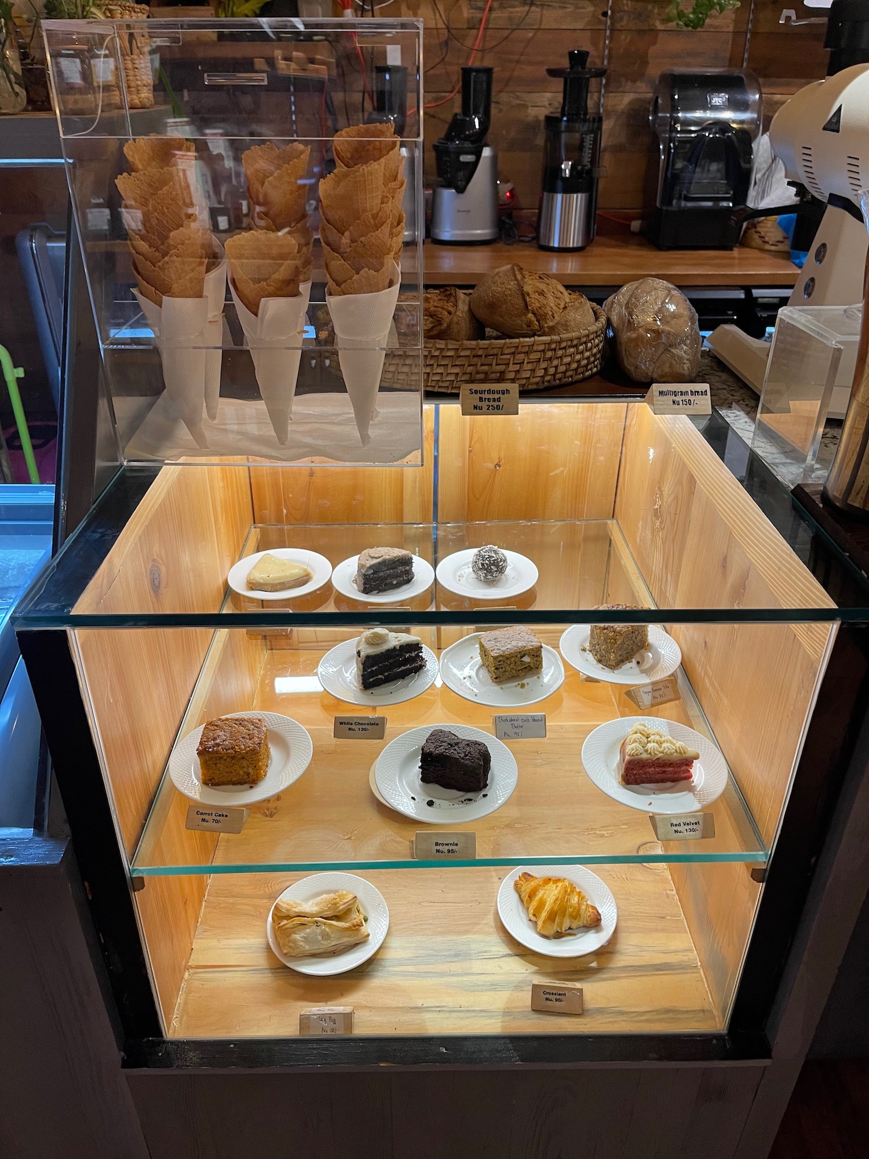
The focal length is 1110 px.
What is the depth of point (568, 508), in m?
1.348
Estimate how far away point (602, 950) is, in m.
1.365
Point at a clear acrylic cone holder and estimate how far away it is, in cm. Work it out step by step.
Location: (213, 335)
Opposite edges: (189, 22), (289, 460)
Apparent size = √((289 − 189)² + (460 − 22)²) = 449 px
Physical size ≈ 40.8 cm
Distance from the camera = focal length × physical size / apparent size = 1110 × 40.8 / 449 = 100.9 cm
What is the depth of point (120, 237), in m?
1.001
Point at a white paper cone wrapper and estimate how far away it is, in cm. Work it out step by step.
Location: (362, 344)
Opposite edges: (362, 444), (395, 265)
Apparent size = √((395 − 362)² + (444 − 265)²) = 182 px
Physical size ≈ 16.8 cm
Distance from the camera = focal length × physical size / apparent size = 1110 × 16.8 / 182 = 102.5 cm
